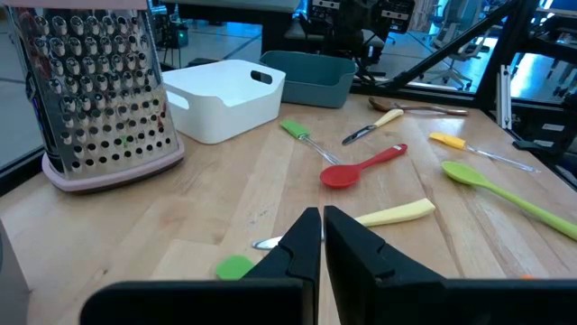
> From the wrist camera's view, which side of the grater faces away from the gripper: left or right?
left
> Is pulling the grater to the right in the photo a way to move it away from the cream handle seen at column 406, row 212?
no
